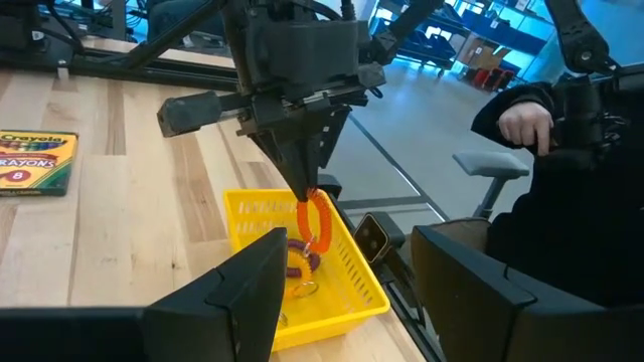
[request] In the gripper frame, how far must I translate up or down so I'm aligned with the yellow basket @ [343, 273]?
[reply] 0.134 meters down.
[request] What's the left-right, up-down, front-back correction to get the jaws on the purple coil?
[reply] 0.040 meters to the left, then 0.134 meters down, then 0.172 meters forward.
[request] What direction, left or right, puts the gripper in line with the box @ [36, 152]?
[reply] Left.
[request] How far does the arm still need to advance before the fingertips are even with the box @ [36, 152]?
[reply] 0.235 meters.
